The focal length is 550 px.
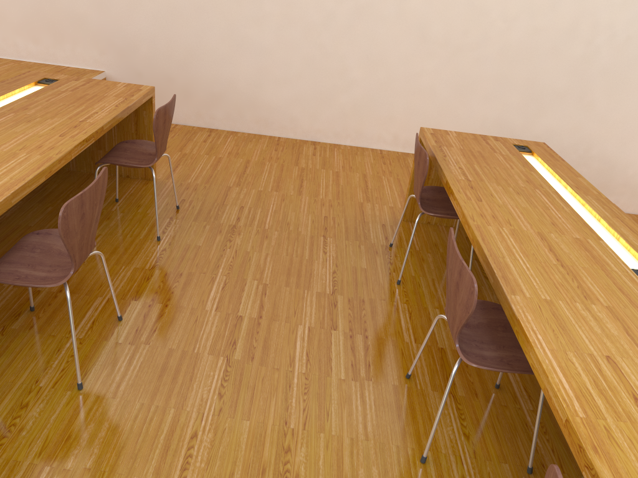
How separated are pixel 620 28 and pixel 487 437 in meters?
3.78

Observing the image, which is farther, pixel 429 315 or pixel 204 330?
pixel 429 315

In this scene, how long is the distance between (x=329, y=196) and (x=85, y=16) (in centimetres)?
251

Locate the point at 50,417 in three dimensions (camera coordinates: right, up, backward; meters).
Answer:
(-0.88, -0.59, -1.80)

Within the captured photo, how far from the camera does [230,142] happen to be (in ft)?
14.7

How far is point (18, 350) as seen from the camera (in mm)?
2068

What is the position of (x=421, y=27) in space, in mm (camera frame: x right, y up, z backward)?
(809, 1675, -4362)

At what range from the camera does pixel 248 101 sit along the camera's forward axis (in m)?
4.66

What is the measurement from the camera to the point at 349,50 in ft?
14.6

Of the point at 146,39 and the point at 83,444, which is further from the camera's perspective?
the point at 146,39

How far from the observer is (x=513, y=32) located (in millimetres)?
4367

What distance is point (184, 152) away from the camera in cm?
417

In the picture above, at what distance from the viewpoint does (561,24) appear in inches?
171

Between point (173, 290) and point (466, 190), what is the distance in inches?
54.8

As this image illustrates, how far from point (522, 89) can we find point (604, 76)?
2.14 feet

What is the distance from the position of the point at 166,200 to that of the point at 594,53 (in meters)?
3.54

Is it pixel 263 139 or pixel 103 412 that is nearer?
pixel 103 412

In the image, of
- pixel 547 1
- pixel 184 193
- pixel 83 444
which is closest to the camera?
pixel 83 444

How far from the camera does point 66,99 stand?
9.55 feet

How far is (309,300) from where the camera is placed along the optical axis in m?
2.59

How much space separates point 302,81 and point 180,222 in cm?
199

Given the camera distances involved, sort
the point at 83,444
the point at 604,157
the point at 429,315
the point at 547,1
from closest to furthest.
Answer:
the point at 83,444 → the point at 429,315 → the point at 547,1 → the point at 604,157

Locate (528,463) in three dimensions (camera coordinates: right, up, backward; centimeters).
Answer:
(71, -77, -188)
